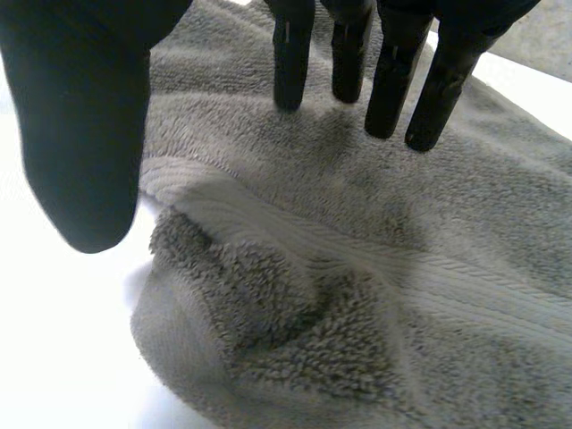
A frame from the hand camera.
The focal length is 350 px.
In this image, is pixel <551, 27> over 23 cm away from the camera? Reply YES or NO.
YES
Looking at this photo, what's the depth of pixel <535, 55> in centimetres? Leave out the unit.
59.0
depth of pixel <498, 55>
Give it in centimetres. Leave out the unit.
62.4
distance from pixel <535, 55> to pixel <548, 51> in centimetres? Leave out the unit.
1.7
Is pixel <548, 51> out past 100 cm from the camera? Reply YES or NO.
NO
